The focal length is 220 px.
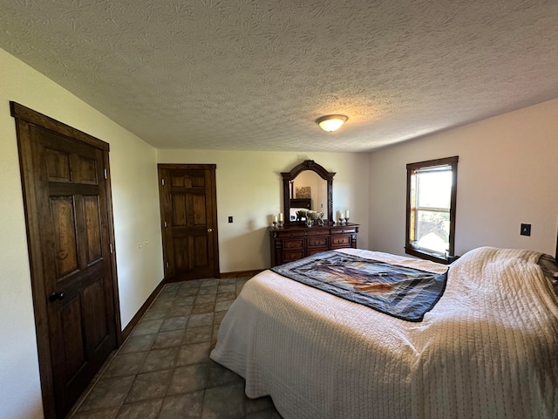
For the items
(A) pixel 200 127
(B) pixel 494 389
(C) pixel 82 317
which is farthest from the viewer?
(A) pixel 200 127

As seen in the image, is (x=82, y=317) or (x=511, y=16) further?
(x=82, y=317)

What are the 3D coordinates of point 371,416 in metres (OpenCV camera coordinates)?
(0.43, 0.97, 1.05)

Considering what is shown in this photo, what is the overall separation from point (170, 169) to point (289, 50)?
321 cm

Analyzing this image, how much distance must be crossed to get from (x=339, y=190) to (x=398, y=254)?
5.11 ft

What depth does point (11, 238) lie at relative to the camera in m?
1.23

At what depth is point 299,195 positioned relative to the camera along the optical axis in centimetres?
429

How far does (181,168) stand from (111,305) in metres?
2.32

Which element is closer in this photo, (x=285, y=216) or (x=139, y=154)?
(x=139, y=154)

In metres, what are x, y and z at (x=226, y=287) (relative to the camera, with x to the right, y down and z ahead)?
(-0.86, 1.27, 3.64)

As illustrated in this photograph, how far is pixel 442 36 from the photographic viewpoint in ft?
3.73

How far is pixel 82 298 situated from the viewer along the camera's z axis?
179 cm

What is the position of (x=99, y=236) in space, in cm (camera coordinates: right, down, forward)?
(-163, 25, 204)

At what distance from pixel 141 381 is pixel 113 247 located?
4.06 feet

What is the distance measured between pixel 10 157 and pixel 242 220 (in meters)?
3.04

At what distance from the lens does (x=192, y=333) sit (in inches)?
96.1

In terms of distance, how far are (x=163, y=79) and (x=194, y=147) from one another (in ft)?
7.51

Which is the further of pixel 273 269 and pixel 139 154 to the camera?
pixel 139 154

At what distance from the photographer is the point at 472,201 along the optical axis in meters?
2.69

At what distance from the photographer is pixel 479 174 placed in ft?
8.52

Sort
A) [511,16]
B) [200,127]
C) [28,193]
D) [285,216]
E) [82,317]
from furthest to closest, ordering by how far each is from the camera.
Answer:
1. [285,216]
2. [200,127]
3. [82,317]
4. [28,193]
5. [511,16]

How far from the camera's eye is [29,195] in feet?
4.34

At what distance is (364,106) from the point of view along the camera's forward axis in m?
2.08
